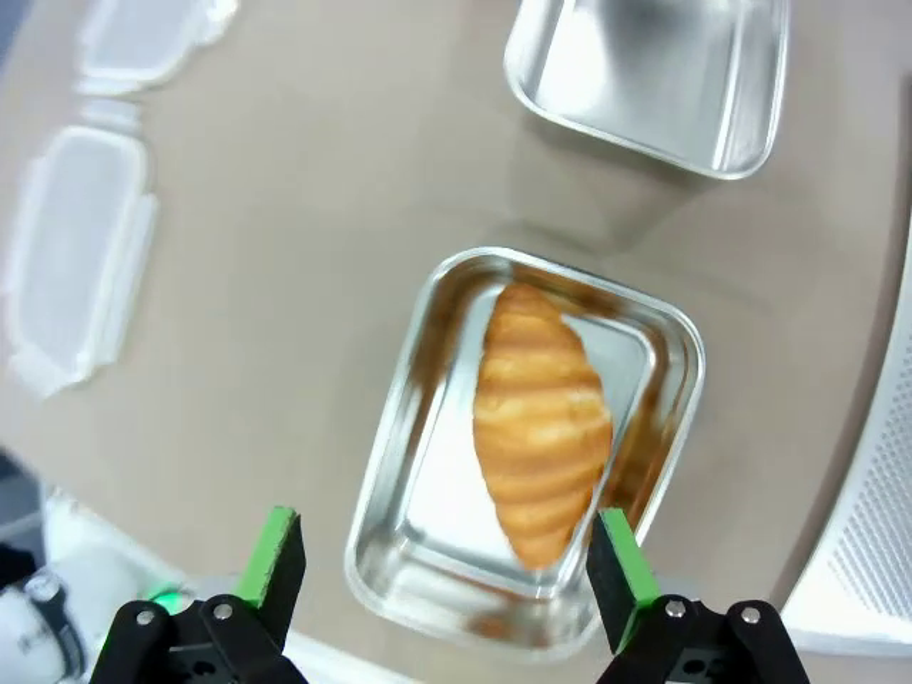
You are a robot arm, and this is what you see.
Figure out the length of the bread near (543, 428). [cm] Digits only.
12.6
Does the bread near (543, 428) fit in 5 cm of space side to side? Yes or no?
no
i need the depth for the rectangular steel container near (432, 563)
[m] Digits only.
0.276
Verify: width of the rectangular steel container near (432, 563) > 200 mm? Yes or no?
no
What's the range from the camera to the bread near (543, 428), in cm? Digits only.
22.7
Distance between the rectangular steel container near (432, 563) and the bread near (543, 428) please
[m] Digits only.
0.112
